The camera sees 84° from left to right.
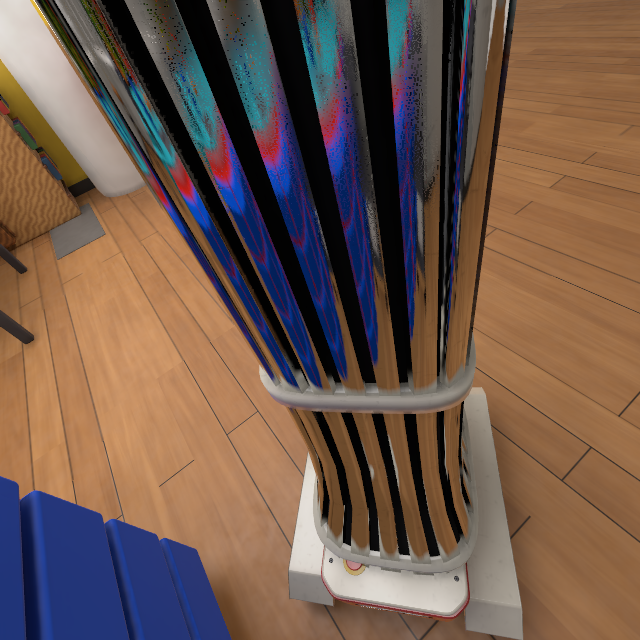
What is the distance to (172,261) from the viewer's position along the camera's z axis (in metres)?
2.053

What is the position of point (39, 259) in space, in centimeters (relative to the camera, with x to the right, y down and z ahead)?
(-195.8, -42.2, 247.5)

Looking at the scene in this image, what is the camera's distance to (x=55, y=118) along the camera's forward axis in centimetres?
247.0

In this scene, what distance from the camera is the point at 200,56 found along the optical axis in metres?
0.169

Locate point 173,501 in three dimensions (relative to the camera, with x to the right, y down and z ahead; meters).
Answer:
(-0.461, 0.571, 1.116)

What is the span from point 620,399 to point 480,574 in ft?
2.183

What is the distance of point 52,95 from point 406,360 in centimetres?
314.1

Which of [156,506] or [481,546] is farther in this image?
[156,506]

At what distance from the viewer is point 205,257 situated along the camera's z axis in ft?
0.941

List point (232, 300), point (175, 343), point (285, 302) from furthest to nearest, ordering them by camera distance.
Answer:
point (175, 343), point (232, 300), point (285, 302)

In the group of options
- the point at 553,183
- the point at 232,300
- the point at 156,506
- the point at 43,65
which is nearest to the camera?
the point at 232,300

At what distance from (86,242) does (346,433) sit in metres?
2.677

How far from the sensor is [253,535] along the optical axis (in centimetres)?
99.8

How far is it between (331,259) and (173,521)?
3.741ft

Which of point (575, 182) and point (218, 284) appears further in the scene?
point (575, 182)

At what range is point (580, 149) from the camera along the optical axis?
184.8cm

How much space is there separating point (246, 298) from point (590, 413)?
1123 millimetres

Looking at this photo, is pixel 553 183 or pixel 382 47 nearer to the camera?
pixel 382 47

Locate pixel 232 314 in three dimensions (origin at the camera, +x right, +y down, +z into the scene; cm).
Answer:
(-8.2, -0.5, 33.3)

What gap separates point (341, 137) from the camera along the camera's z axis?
0.187 m

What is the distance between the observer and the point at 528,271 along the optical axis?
4.572 feet

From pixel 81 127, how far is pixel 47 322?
1.507 metres

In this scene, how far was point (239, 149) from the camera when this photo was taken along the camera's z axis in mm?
203
